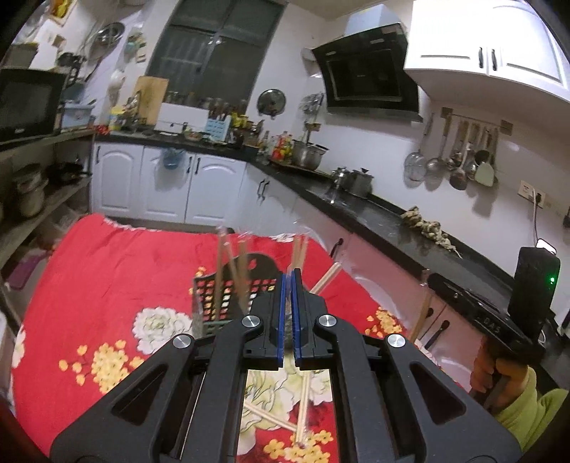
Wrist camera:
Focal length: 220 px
Tell me which of the spot at pixel column 216, row 99 and the spot at pixel column 329, row 64 sits nearer to the lens. Pretty sure it's the spot at pixel column 329, row 64.
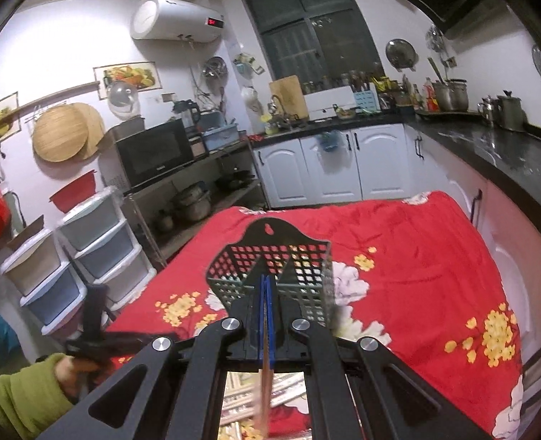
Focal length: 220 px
Tell me which of the spot at pixel column 356, row 350 and the spot at pixel column 173, row 149 sits nearer to the lens. Pretty sure it's the spot at pixel column 356, row 350.
